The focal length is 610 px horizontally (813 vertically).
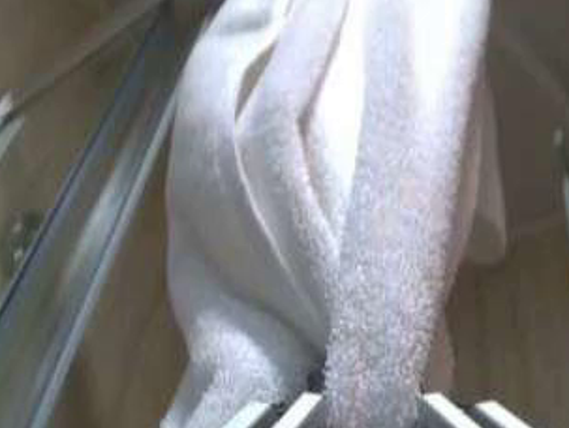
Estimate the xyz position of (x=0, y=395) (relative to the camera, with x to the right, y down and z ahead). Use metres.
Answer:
(-0.226, 0.108, 0.509)

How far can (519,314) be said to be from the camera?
128.7 cm

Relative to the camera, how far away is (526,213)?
1352 mm

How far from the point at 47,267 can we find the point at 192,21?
0.398 m

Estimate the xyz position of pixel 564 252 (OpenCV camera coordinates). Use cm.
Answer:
(60.8, 6.2, 129.2)

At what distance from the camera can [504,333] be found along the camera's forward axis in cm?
128.4

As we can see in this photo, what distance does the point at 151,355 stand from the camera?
123.4 centimetres

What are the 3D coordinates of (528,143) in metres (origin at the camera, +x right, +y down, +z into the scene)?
(0.518, -0.113, 1.263)

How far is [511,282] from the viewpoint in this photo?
1336mm

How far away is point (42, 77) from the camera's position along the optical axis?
102.2 cm

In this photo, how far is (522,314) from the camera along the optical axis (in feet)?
4.212

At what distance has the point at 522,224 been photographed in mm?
1367

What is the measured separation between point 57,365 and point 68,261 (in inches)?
3.52

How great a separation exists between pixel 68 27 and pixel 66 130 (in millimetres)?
268

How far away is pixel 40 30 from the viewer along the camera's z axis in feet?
3.907
